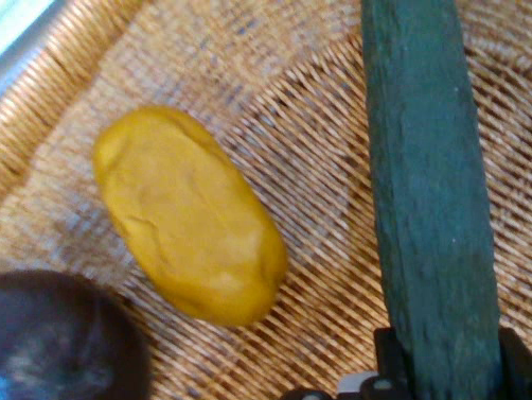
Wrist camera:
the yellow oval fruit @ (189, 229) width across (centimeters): 5
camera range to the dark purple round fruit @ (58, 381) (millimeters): 214
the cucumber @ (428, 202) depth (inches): 6
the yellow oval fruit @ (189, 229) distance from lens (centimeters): 23
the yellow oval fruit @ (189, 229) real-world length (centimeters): 9
